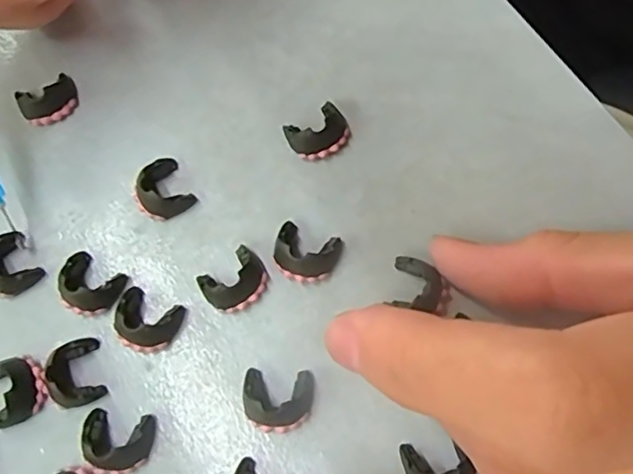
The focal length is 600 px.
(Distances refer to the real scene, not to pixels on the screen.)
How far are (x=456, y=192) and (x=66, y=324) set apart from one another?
0.10 meters

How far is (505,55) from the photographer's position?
0.535 ft

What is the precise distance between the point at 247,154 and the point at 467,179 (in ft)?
0.19

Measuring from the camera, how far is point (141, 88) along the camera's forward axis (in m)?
0.17

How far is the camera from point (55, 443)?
143 mm

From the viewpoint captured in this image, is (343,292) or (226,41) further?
(226,41)

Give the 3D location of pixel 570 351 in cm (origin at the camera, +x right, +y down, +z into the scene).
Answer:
(3.0, 1.3, 6.9)

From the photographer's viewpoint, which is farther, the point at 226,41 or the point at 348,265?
the point at 226,41

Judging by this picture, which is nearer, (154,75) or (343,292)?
(343,292)

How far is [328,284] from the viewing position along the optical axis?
0.15 meters

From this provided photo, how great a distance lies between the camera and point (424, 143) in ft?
0.52

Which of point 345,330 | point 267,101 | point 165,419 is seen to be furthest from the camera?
point 267,101

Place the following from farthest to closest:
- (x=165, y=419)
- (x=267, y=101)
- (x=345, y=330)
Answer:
(x=267, y=101) → (x=165, y=419) → (x=345, y=330)

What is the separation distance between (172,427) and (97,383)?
0.02m

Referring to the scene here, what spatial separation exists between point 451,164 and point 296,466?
0.08 metres

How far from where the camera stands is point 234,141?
164 millimetres

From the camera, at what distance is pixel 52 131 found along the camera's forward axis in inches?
6.72

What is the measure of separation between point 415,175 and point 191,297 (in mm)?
65

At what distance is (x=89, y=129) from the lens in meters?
0.17

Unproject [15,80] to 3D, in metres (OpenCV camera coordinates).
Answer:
(-0.087, -0.045, 0.175)

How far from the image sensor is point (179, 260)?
0.15 m

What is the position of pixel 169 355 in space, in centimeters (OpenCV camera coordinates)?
(-3.6, 2.9, 14.7)

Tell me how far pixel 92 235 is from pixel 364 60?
8.8 cm
